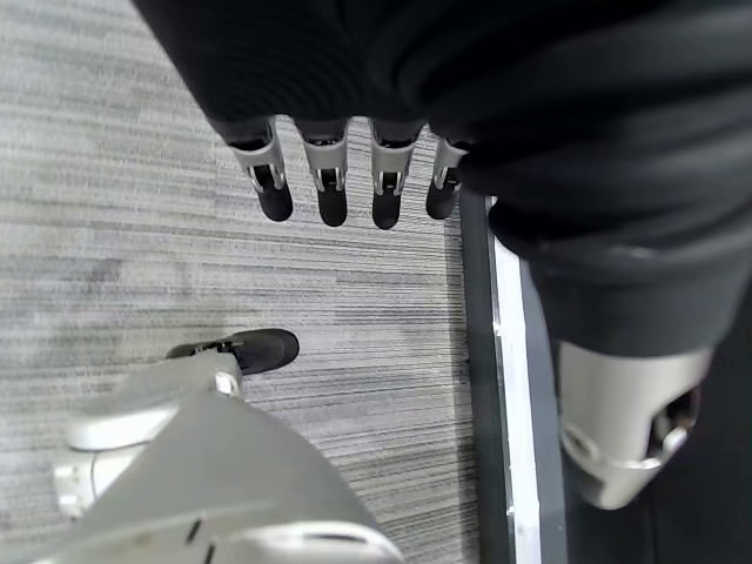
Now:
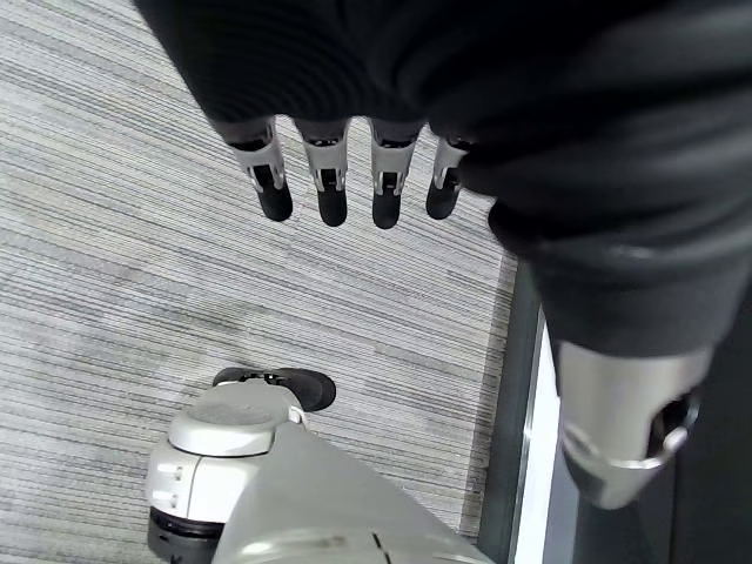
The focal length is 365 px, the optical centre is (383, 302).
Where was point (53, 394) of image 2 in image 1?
[12, 407]
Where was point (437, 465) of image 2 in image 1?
[424, 373]
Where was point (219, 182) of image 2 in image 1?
[110, 140]
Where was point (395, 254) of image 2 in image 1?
hidden
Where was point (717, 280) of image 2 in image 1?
on the gripper
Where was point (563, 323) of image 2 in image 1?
on the gripper
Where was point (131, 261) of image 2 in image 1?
[41, 250]
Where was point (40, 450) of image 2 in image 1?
[19, 465]
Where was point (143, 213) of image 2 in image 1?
[36, 194]
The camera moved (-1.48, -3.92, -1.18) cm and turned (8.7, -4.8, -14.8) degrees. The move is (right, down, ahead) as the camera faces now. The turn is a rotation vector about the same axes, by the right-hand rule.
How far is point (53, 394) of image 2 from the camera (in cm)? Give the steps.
Same point in image 1: (12, 407)
Lens distortion: small
With the camera's turn undone = (12, 407) rotated by (-8.7, 4.8, 14.8) degrees = (38, 366)
Shift in y = 366 − 394 = -28 px
Pixels from centre = 366 − 302 = 64 px
Depth = (focal length × move down − pixels from centre × move ahead) ÷ shift = (365 × (-3.92) − 64 × (-1.18)) ÷ (-28) = (-1430.8 − (-75.52)) ÷ (-28) = -1355.28 ÷ (-28) = 48.4 cm
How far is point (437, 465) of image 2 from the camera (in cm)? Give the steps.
Same point in image 1: (424, 373)
Lens distortion: small
With the camera's turn undone = (424, 373) rotated by (-8.7, 4.8, 14.8) degrees = (429, 446)
Shift in y = 446 − 465 = -19 px
Pixels from centre = 446 − 302 = 144 px
Depth = (focal length × move down − pixels from centre × move ahead) ÷ shift = (365 × (-3.92) − 144 × (-1.18)) ÷ (-19) = (-1430.8 − (-169.92)) ÷ (-19) = -1260.88 ÷ (-19) = 66.4 cm
